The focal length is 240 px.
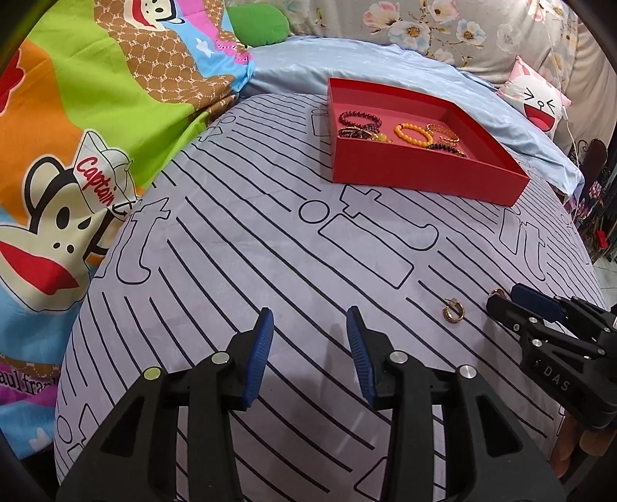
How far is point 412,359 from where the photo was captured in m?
0.073

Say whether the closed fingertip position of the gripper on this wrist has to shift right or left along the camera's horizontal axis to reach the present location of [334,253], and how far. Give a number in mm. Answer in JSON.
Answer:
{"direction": "right", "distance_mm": 20}

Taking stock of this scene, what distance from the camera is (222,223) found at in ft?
0.611

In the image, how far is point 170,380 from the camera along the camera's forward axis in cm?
6.6

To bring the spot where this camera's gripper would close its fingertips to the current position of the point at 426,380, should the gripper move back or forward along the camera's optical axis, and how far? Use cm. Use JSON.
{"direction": "back", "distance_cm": 6.9}

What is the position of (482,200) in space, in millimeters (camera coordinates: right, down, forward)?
(204, -59, 219)

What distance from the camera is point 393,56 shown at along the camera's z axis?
0.722m

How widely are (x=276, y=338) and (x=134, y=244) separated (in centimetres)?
14.9

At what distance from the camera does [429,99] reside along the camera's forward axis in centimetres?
32.3

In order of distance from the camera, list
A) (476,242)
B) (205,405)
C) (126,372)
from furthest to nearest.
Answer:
(476,242) > (126,372) > (205,405)

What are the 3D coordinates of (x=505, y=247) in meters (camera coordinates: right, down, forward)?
(0.204, -0.004, 0.183)

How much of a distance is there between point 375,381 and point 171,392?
7.0 centimetres

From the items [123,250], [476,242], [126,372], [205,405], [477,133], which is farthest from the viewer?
[477,133]

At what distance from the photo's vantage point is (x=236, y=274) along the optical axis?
160 millimetres

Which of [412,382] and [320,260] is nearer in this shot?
[412,382]

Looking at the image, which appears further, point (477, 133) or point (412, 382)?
point (477, 133)

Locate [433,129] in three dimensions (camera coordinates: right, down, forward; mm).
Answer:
(212, -206, 323)

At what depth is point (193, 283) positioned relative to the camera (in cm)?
15.4

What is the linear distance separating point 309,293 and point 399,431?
11.4cm

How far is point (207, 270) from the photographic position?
0.160 m

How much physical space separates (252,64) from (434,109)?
409 mm

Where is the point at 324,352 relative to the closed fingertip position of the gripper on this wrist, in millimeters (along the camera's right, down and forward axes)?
(10, 26, 2)

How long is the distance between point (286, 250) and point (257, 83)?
46.8 cm

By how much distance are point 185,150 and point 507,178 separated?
387 mm

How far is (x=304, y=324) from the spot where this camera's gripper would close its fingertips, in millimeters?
17

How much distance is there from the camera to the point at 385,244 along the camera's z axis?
18.0 centimetres

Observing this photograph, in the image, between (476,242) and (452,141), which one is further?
(452,141)
